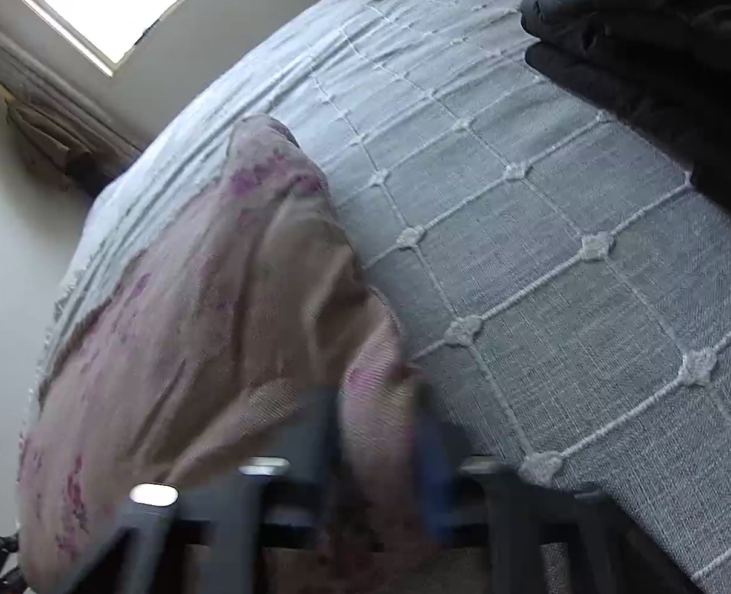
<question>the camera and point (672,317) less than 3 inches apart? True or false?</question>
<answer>false</answer>
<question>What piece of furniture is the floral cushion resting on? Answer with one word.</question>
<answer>Bed</answer>
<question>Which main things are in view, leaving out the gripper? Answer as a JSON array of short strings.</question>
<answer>["floral pillow", "grey-blue bedspread", "folded black fabric", "window", "curtain"]</answer>
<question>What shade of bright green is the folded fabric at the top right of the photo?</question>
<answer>The folded fabric at the top right is black, not green.</answer>
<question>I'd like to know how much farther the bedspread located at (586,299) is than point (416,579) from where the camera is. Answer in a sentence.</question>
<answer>The extra depth of the bedspread located at (586,299) over point (416,579) is 0.9 inches.</answer>
